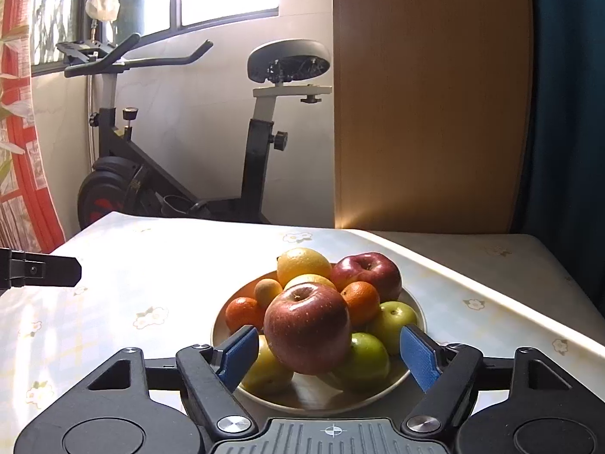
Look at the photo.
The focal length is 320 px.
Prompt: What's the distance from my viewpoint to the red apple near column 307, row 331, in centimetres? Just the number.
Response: 19.3

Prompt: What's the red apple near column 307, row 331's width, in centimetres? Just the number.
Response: 5.7

